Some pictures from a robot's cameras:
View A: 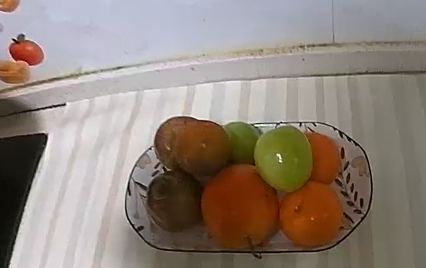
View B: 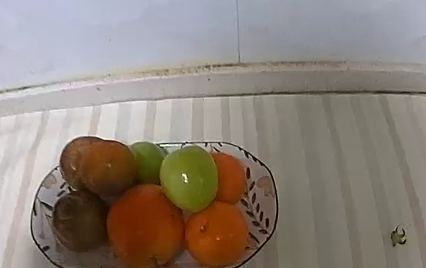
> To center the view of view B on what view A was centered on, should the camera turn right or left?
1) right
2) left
2
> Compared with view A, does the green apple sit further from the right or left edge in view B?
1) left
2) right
2
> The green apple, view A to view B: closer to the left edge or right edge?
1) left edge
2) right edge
1
